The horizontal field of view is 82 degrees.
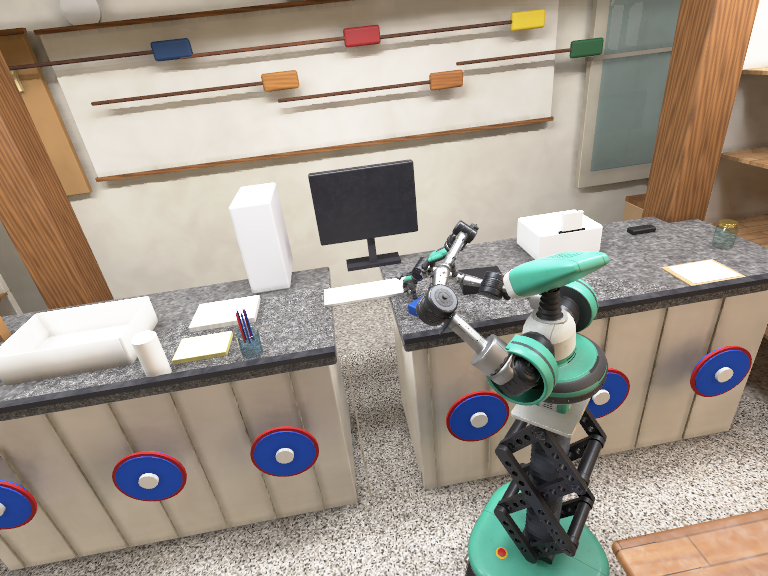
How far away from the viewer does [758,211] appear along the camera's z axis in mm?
2865

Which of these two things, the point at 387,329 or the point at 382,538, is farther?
the point at 387,329

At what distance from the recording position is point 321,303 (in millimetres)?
2150

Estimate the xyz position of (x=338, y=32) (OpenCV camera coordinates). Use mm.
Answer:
(-332, -1864, 3219)

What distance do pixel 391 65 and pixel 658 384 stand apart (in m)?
2.800

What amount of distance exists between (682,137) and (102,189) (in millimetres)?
4048

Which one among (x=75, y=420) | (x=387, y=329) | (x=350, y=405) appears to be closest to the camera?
(x=75, y=420)

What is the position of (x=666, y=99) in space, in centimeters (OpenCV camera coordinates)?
(155.0, -103.4, 242.2)

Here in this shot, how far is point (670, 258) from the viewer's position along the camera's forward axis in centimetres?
218.0

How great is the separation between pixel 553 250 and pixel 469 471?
124.4cm

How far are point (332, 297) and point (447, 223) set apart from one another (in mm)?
2230

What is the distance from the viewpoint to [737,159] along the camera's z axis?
2.519 metres

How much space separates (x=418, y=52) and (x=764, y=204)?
2.574 meters

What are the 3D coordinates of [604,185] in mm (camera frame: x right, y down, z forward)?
(2078, -966, 4158)

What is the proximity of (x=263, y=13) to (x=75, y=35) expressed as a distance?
4.194ft

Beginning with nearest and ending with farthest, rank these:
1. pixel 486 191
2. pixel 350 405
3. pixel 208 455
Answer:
pixel 208 455 < pixel 350 405 < pixel 486 191

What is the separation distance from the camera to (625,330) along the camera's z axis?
205.2cm

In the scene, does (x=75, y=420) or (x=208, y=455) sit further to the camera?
(x=208, y=455)

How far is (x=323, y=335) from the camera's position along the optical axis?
1901 mm

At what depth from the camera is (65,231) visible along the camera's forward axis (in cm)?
237.0

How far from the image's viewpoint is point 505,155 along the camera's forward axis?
153.29 inches

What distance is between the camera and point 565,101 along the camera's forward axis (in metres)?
3.751

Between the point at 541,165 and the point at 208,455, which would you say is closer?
the point at 208,455
